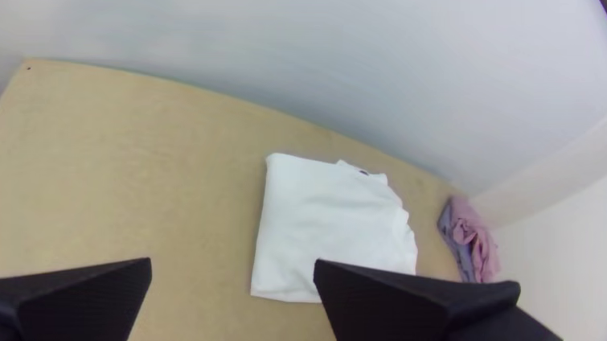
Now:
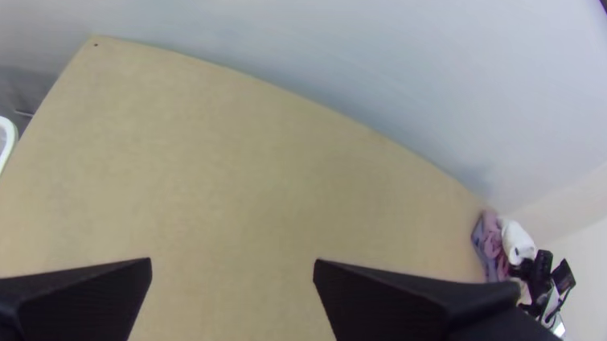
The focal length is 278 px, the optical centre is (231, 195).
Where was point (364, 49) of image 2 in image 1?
[299, 40]
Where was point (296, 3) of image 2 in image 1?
[218, 1]
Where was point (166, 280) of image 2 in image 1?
hidden
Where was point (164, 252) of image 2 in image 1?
hidden
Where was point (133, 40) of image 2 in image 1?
[64, 58]
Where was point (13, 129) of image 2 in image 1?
out of view
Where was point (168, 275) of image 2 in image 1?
hidden
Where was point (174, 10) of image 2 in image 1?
[98, 24]
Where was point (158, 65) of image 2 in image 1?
[87, 82]
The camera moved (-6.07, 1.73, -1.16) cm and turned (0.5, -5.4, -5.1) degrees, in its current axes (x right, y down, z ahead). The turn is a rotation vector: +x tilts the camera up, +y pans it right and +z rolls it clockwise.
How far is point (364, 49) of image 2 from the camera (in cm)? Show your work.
In image 1: (299, 40)
Lens distortion: too large to triangulate
Depth ≈ 38.0 cm
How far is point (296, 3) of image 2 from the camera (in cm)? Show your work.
In image 1: (218, 1)
Lens distortion: too large to triangulate
Depth ≈ 33.7 cm
